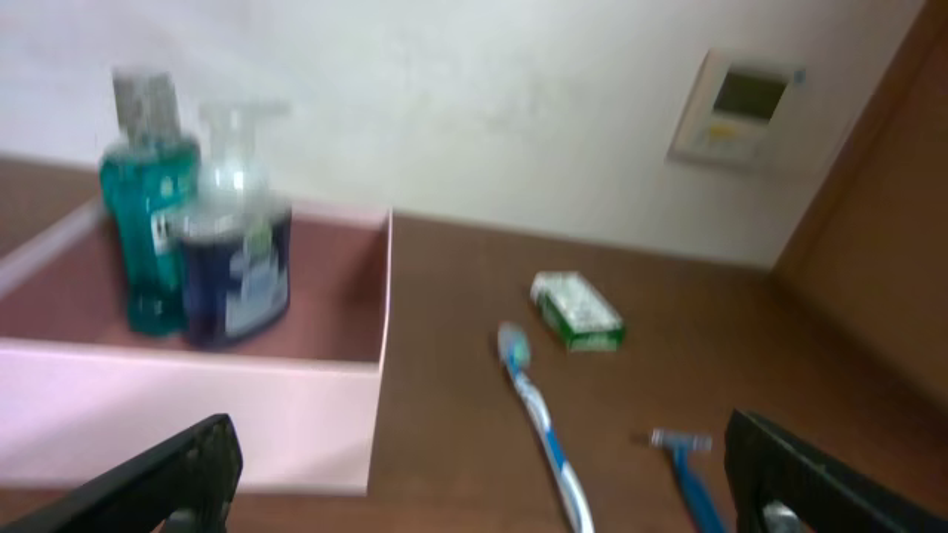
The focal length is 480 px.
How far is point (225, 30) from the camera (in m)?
0.51
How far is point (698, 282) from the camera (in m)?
0.62
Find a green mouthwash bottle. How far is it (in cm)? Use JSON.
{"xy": [150, 162], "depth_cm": 28.9}
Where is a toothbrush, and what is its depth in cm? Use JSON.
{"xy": [511, 339], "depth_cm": 40.2}
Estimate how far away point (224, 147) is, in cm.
29.7
